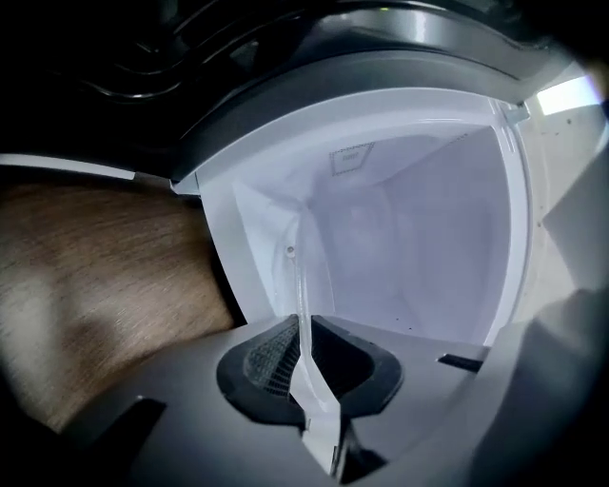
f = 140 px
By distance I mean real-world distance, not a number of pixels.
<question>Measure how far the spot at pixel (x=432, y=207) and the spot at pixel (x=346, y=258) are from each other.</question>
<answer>Looks like 21.3 cm.</answer>
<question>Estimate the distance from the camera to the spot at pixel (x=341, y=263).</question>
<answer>Depth: 35.0 cm.</answer>
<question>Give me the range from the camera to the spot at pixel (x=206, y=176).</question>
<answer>7.9 cm from the camera.</answer>
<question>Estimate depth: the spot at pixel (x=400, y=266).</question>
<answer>The camera is 30.1 cm from the spot at pixel (x=400, y=266).</answer>
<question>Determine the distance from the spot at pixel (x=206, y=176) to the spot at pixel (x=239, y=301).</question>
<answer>Just about 9.1 cm.</answer>
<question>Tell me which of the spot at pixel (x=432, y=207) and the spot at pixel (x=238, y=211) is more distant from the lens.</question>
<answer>Probably the spot at pixel (x=432, y=207).</answer>
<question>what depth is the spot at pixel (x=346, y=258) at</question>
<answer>It's about 34.4 cm away.</answer>
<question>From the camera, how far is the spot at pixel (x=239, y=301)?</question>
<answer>9.9 cm or so.</answer>
